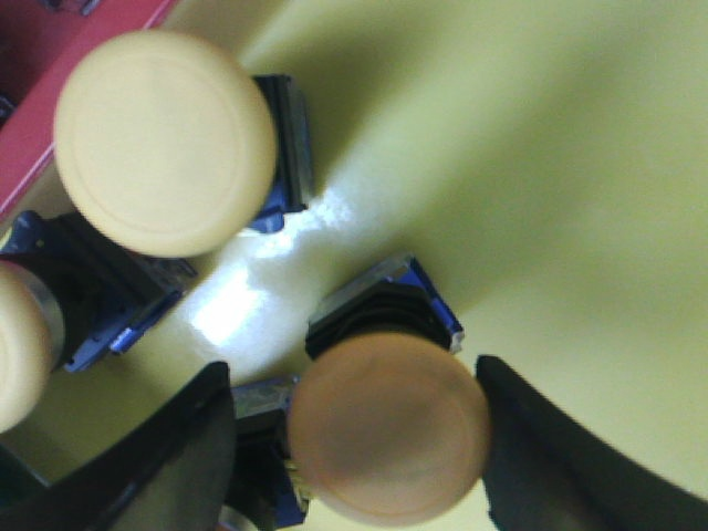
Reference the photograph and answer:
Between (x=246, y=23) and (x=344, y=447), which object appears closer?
(x=344, y=447)

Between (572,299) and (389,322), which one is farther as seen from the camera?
(572,299)

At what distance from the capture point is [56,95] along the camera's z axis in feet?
0.460

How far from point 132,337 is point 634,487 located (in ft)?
0.414

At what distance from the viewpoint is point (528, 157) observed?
0.164 m

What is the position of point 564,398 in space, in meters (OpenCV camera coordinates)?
(0.068, 0.047, 0.175)

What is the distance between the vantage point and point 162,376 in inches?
7.30

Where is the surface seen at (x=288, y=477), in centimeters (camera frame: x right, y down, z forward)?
(-1.7, 6.1, 14.8)

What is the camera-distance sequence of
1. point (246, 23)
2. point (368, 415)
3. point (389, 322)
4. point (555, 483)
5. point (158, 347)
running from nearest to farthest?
point (555, 483)
point (368, 415)
point (389, 322)
point (246, 23)
point (158, 347)

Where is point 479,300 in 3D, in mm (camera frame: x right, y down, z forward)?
(41, 15, 172)

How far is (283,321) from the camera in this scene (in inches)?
7.06

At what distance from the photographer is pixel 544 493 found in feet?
0.261

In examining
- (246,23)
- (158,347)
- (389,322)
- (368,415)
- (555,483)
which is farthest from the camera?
(158,347)

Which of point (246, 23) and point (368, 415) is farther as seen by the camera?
point (246, 23)

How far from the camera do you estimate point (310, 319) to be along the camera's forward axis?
0.552ft

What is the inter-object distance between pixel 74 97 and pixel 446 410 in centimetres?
8.6

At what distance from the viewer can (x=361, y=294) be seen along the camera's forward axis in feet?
0.487

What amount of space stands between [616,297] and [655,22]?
8.0 centimetres

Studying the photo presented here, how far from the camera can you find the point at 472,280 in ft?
0.562

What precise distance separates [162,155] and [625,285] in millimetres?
140

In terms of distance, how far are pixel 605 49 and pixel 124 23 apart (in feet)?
0.430

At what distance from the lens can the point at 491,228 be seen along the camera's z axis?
16.8 centimetres

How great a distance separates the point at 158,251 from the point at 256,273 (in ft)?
0.252
